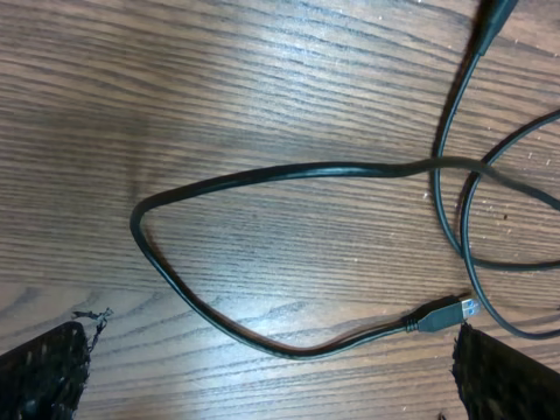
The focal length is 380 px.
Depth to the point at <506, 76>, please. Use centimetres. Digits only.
19.0
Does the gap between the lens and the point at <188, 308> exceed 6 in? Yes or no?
yes
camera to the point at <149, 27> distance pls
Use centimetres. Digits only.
15.9
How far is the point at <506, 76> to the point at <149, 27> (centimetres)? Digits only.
17.2
